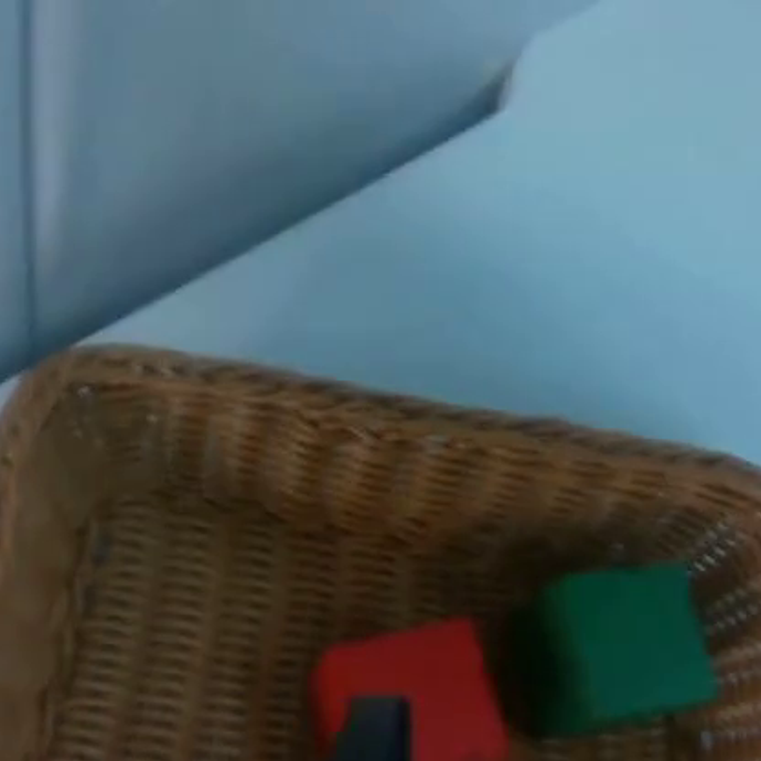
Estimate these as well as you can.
Prompt: Is the green cube at 608,644 narrow enough relative to a 13 centimeters gripper opening? True or false?
Response: True

Prompt: With the gripper camera fixed, should the green cube at 608,644 be shifted right or left to centre it horizontally?
Response: Left

Prompt: Which way must the red cube at 428,666 move to reach the green cube at 608,644, left or right?
Response: Right

Prompt: The basket at 185,522 needs to end up where the green cube at 608,644 is; how far left/right, up/down and forward/back should it go by the camera's axes? I need it in cm.
Response: 14.7 centimeters right, then 3.9 centimeters down, then 3.1 centimeters back

Prompt: Moving the red cube at 428,666 toward the basket at 185,522: up or down, as seen in the picture?
Response: Up

